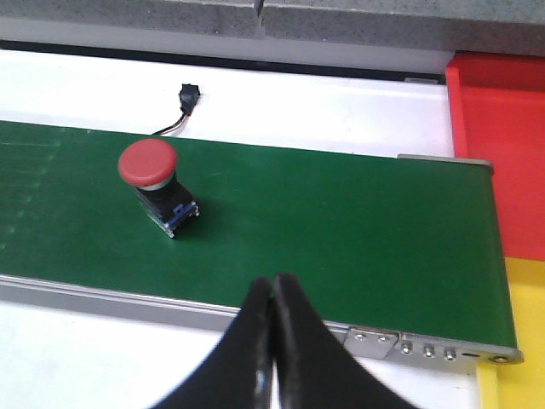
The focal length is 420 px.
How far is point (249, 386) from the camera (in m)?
0.07
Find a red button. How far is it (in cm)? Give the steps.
Location: (146, 164)
Endpoints: (119, 171), (175, 153)
Size in the image = sqrt((175 - 119)^2 + (171 - 153)^2) = 59 px
Physical size: about 3.5 cm
Distance from the camera = focal length * physical size / size in the image = 420 * 3.5 / 59 = 24.9 cm
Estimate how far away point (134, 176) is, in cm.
25.6
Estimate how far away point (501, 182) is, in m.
0.42
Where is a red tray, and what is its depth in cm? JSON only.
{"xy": [496, 91], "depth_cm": 48.9}
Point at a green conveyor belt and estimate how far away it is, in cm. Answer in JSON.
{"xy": [388, 242], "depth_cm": 31.9}
